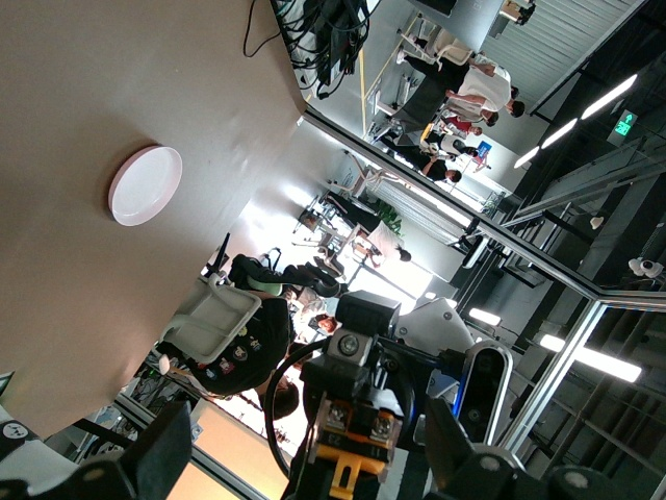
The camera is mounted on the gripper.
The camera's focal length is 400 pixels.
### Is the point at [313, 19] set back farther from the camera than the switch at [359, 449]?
Yes.

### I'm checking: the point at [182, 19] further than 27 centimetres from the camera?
Yes.

